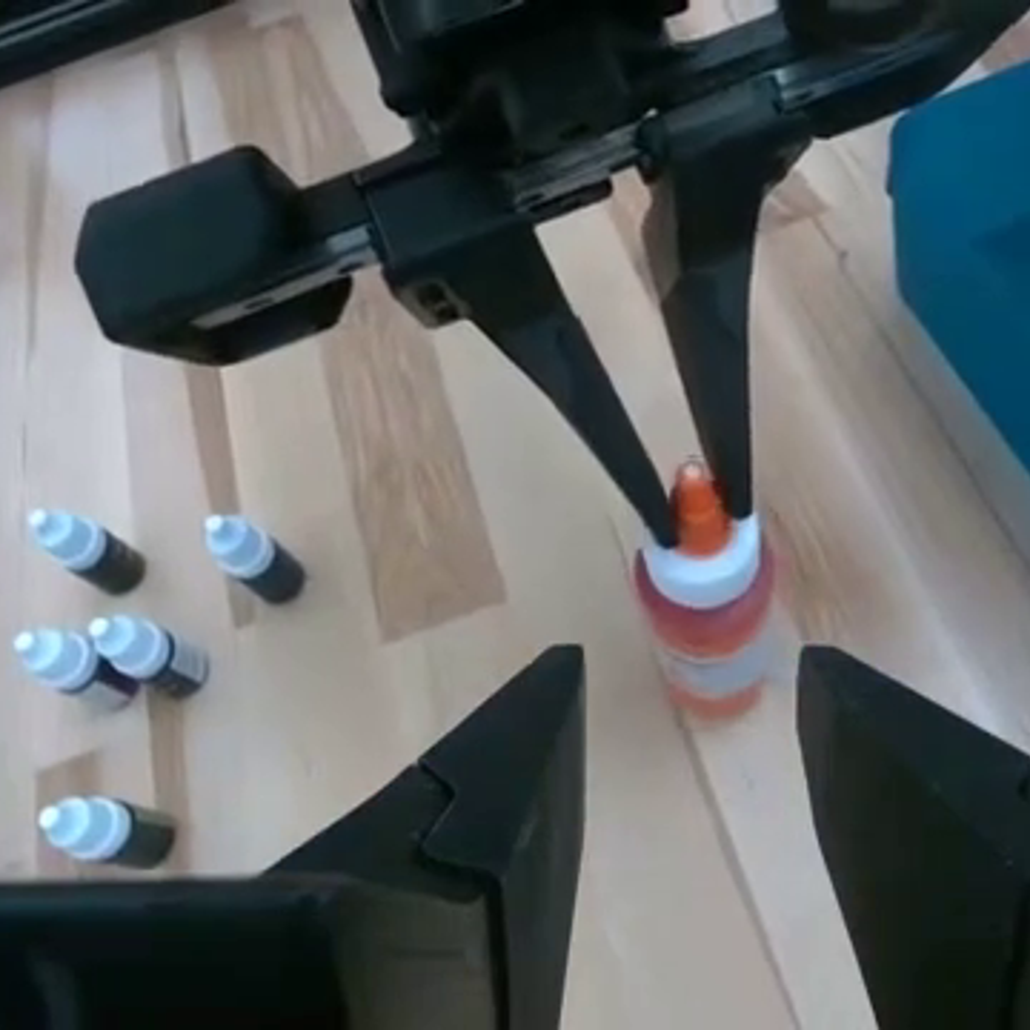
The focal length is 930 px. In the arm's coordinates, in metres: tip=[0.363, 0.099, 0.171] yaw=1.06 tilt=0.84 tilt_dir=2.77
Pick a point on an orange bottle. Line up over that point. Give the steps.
Orange bottle: at (705, 576)
Spot straight below the gripper: (736, 868)
Offset right in the image ≈ -0.001 m
Offset up in the image ≈ 0.049 m
Image right, in the arm's axes = (cos(yaw), sin(yaw)) = (cos(1.06), sin(1.06)) = (0.489, 0.872)
Image up, in the arm's axes = (-sin(yaw), cos(yaw)) = (-0.872, 0.489)
Move = offset right * image right + offset up * image up = -0.001 * (0.489, 0.872) + 0.049 * (-0.872, 0.489) = (-0.043, 0.023) m
New position = tip + move = (0.363, 0.099) + (-0.043, 0.023) = (0.320, 0.122) m
Distance to move = sqrt((-0.043)^2 + 0.023^2) = 0.049 m
Lined up before moving (within 0.02 m)? 0.049 >= 0.02, so no
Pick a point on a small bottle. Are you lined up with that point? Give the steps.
Small bottle: at (101, 559)
Spot straight below the gripper: (736, 868)
Offset right in the image ≈ -0.220 m
Offset up in the image ≈ 0.105 m
Image right, in the arm's axes = (cos(yaw), sin(yaw)) = (cos(1.06), sin(1.06)) = (0.489, 0.872)
Image up, in the arm's axes = (-sin(yaw), cos(yaw)) = (-0.872, 0.489)
Move = offset right * image right + offset up * image up = -0.220 * (0.489, 0.872) + 0.105 * (-0.872, 0.489) = (-0.199, -0.140) m
New position = tip + move = (0.363, 0.099) + (-0.199, -0.140) = (0.164, -0.041) m
Distance to move = sqrt((-0.199)^2 + (-0.140)^2) = 0.243 m
Lined up (within 0.02 m)? 0.243 >= 0.02, so no
